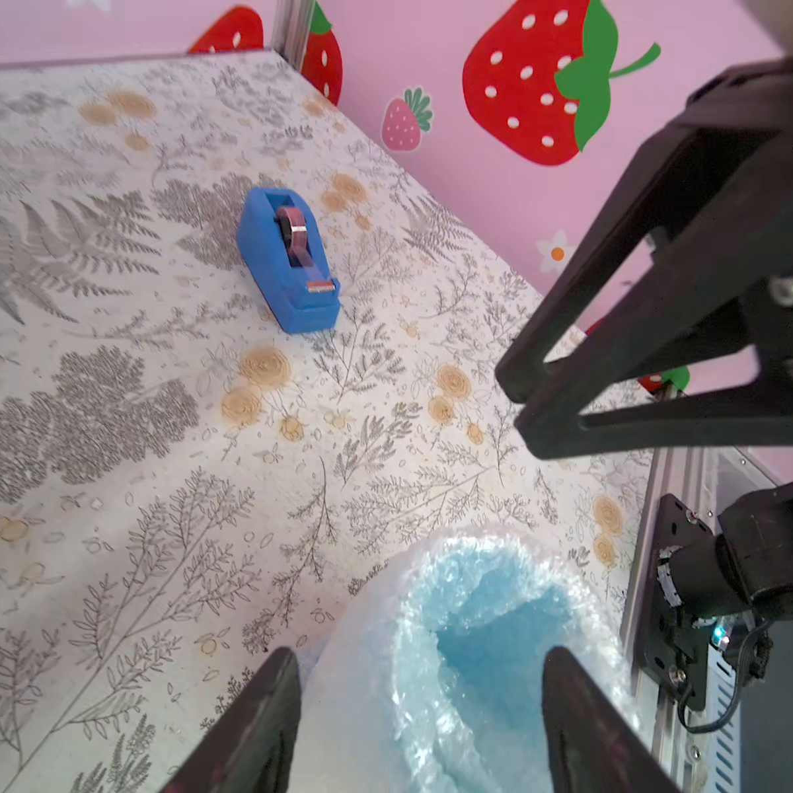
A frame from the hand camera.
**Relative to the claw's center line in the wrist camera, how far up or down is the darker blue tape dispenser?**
0.038 m up

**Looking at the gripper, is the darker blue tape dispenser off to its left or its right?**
Left

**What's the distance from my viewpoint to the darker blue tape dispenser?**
0.350 m

